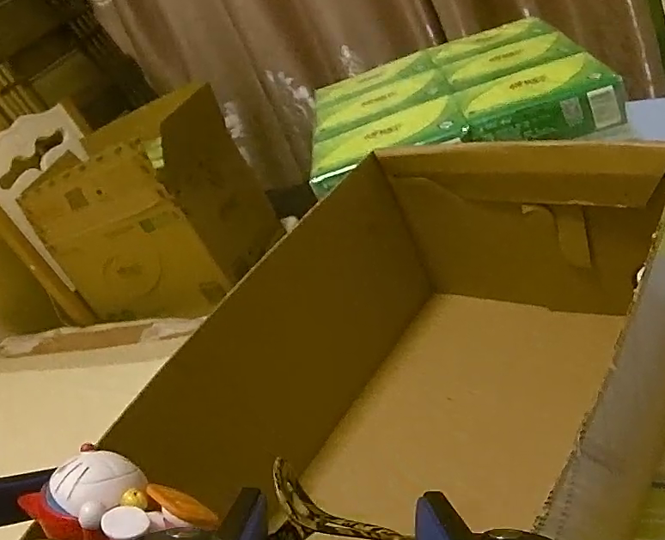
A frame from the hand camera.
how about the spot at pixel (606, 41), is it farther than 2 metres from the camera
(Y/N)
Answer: N.
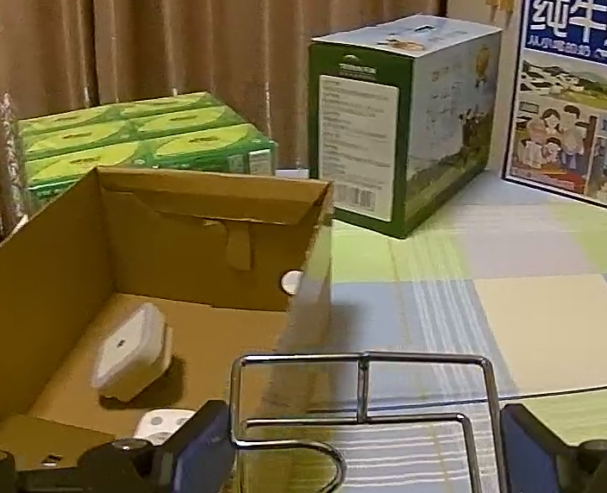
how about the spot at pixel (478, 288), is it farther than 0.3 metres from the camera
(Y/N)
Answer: Y.
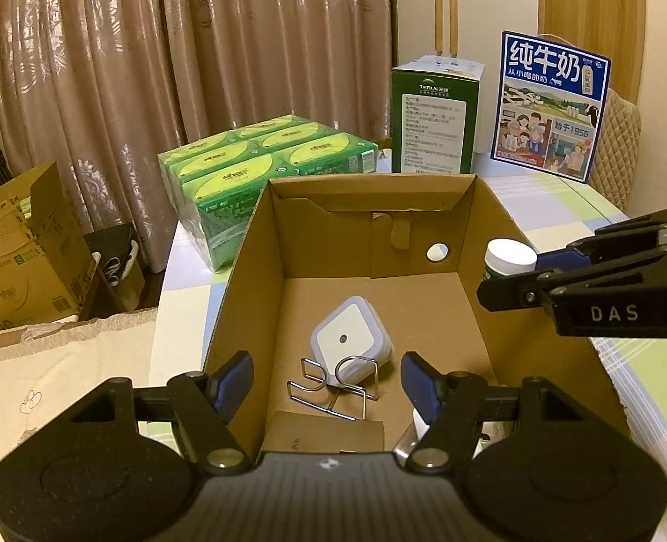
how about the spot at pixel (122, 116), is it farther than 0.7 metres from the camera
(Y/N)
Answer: Y.
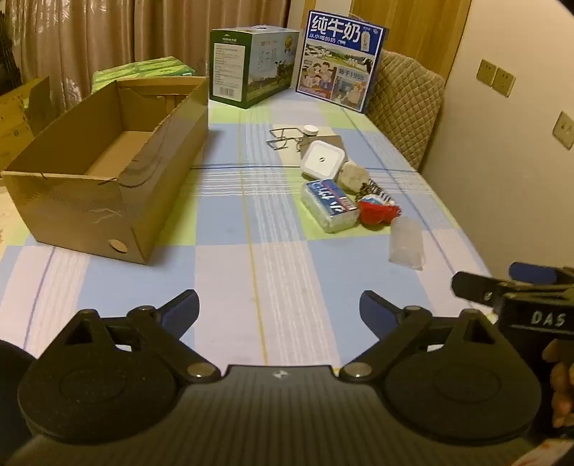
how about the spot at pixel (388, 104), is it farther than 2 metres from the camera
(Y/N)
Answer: N.
